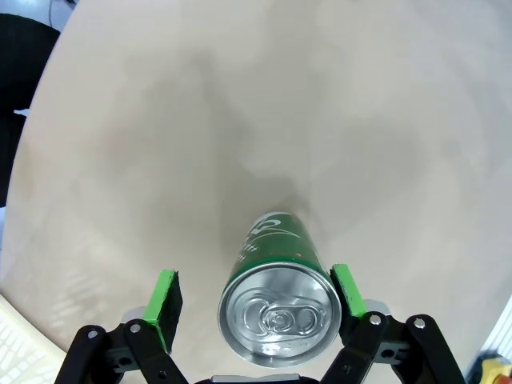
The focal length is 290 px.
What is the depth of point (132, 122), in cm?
24.0
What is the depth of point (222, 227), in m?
0.244
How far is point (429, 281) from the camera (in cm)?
23.6
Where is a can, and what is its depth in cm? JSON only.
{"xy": [280, 308], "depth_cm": 11.0}
